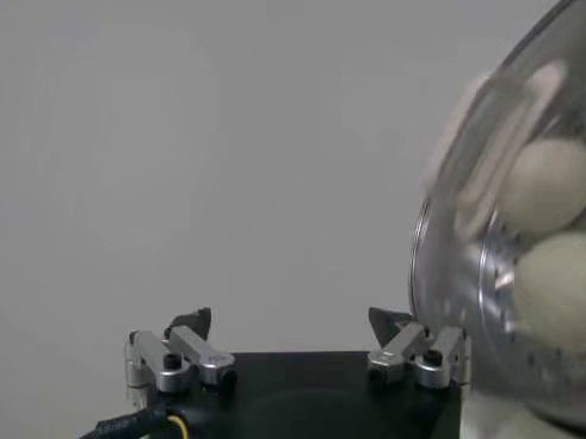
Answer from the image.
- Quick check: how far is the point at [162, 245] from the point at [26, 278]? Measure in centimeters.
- Around 20.9 cm.
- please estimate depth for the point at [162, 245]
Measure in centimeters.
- Around 55.0 cm.
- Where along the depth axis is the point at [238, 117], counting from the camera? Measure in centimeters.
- Around 54.9 cm.
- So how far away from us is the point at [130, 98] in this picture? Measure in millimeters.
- Around 542 mm.
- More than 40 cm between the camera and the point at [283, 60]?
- Yes.
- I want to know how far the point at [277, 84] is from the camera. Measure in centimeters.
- Around 54.8 cm.
